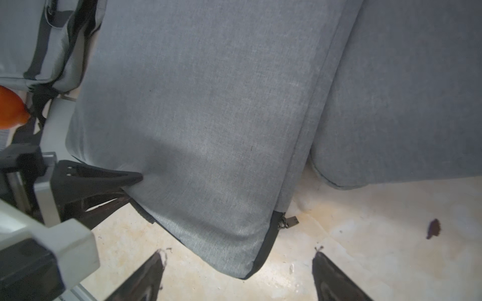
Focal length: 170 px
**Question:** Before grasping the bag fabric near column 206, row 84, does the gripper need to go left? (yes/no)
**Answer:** yes

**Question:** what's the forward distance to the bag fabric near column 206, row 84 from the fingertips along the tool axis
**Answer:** approx. 11.4 cm

